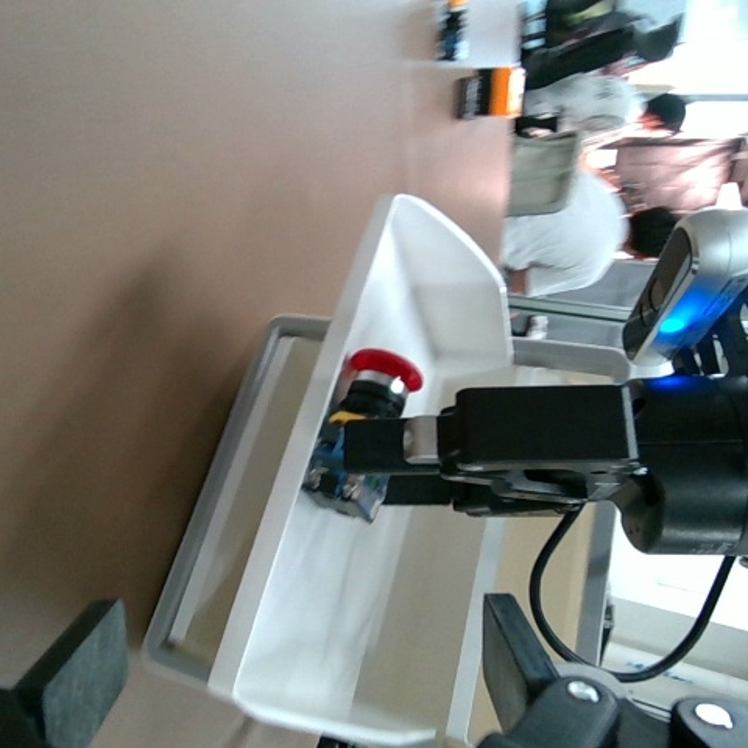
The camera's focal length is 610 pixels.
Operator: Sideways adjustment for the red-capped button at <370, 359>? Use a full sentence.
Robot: The lateral move that lines the hand up with the red-capped button at <370, 359> is 2.3 centimetres to the right.
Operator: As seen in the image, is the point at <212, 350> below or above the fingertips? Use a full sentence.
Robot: The point at <212, 350> appears above the fingertips in the image.
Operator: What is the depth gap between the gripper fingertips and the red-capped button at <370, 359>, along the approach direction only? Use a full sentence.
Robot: The remaining forward travel before the fingers are even with the red-capped button at <370, 359> is 16.0 centimetres.
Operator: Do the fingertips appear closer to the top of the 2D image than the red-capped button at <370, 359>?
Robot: No.
